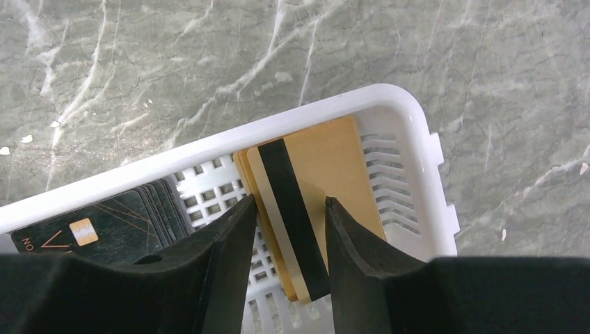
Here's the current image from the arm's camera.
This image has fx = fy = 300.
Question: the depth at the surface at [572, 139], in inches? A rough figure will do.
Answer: Roughly 8in.

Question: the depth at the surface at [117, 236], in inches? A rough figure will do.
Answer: Roughly 5in.

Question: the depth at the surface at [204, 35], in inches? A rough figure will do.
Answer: Roughly 6in.

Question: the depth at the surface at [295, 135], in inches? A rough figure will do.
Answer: Roughly 5in.

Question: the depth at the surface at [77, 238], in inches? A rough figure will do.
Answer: Roughly 5in.

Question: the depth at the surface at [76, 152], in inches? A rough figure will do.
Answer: Roughly 6in.

